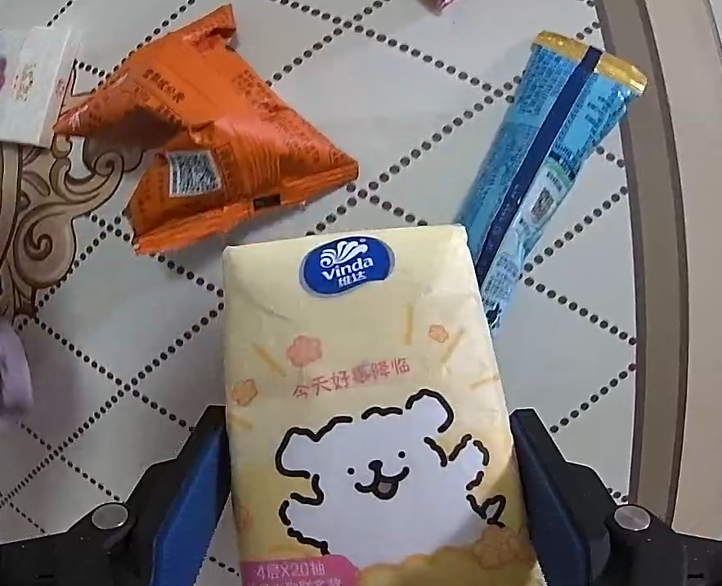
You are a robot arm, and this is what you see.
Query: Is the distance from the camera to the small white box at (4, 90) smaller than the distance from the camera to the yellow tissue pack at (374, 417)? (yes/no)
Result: no
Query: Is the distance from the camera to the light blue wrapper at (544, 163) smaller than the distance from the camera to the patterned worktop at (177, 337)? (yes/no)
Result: yes
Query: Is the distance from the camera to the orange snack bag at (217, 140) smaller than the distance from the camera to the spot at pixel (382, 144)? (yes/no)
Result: yes
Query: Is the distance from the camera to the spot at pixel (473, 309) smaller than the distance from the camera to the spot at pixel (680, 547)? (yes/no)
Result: no
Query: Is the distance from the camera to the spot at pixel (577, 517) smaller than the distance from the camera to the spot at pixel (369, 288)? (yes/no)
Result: yes
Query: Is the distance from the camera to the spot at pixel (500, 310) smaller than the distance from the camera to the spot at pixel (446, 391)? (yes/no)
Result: no
